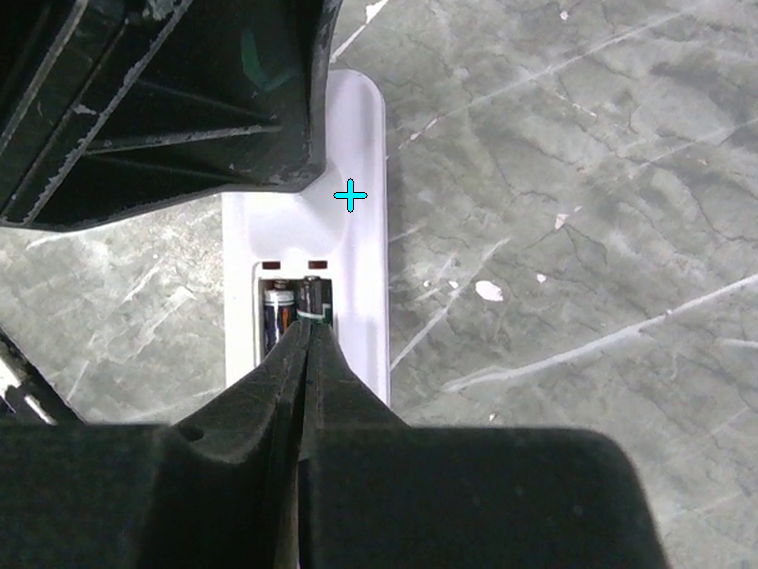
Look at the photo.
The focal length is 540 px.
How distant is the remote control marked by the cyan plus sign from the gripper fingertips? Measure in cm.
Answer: approx 4.0 cm
